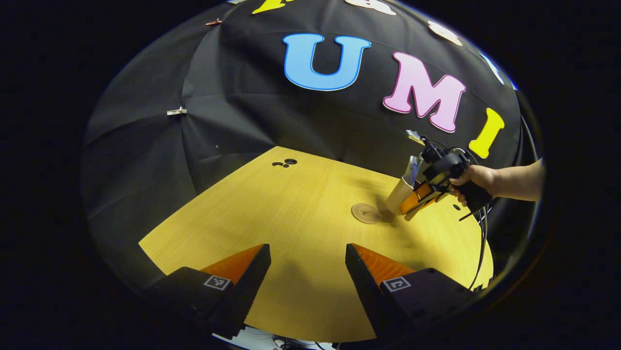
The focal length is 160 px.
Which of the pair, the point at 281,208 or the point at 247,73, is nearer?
the point at 281,208

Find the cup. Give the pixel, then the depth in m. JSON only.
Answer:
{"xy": [399, 194], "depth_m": 0.355}

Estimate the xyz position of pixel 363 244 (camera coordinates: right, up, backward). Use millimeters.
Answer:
(120, -168, -310)

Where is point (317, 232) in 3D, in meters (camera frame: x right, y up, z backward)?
(0.016, -0.134, -0.332)

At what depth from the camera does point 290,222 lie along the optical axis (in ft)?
1.136

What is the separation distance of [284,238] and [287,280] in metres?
0.104

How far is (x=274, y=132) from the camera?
66.8cm

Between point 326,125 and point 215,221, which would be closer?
point 215,221

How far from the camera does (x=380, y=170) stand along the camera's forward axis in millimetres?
673

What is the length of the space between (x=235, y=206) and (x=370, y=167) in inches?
23.10

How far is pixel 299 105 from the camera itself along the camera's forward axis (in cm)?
56.5

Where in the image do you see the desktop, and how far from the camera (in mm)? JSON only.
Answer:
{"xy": [291, 214], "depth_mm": 372}

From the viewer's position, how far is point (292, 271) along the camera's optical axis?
0.775 ft

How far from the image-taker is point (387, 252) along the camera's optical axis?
0.960 ft

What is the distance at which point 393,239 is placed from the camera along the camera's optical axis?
327 mm

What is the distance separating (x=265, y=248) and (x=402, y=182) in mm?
359

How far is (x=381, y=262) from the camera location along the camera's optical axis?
0.105 m

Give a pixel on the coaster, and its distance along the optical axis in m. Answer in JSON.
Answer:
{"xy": [366, 213], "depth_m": 0.412}

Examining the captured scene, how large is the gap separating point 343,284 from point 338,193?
31.1 centimetres

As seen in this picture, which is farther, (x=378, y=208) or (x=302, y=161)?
(x=302, y=161)
